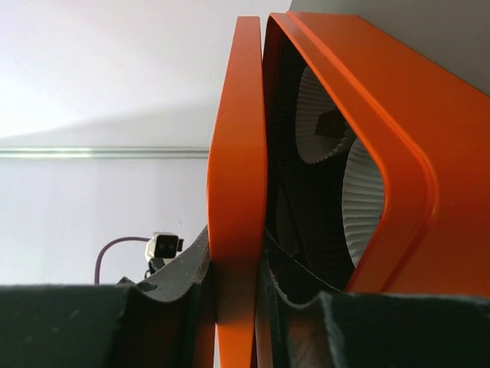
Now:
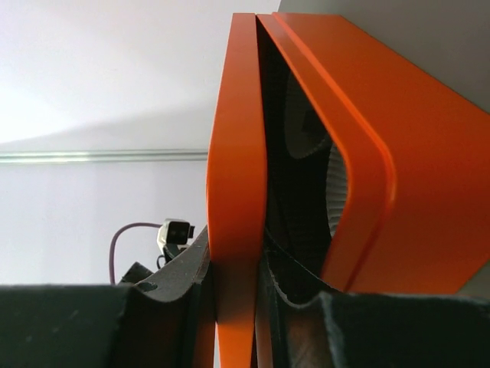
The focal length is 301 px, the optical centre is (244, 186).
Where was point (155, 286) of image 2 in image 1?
on the gripper
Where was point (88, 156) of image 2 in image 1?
[91, 152]
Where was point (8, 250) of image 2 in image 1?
[8, 245]
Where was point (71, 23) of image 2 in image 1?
[73, 14]
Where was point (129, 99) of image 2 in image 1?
[132, 95]
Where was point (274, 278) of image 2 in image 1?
on the gripper
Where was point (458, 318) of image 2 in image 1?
on the gripper
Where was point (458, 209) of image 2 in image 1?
out of view
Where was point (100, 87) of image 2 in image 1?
[103, 82]
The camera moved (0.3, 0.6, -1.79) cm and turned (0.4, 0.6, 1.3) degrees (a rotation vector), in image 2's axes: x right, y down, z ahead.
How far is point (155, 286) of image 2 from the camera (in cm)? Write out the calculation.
In image 1: it moves with the camera, so can't triangulate
Depth ≈ 7.2 cm
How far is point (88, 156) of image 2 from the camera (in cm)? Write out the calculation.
In image 1: (91, 152)
Lens distortion: small
With the camera's turn undone = (91, 152) rotated by (-0.4, -0.6, -1.3) degrees = (86, 157)
Parallax in x = 86 − 88 = -2 px, too small to triangulate
Depth ≈ 89.3 cm
